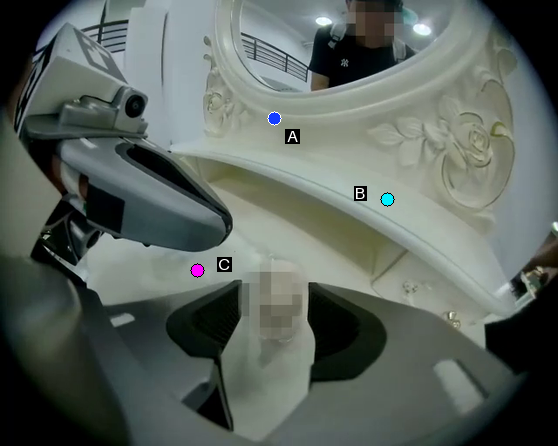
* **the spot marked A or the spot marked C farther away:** The spot marked A
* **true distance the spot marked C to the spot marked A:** 27 centimetres
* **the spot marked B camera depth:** 10 centimetres
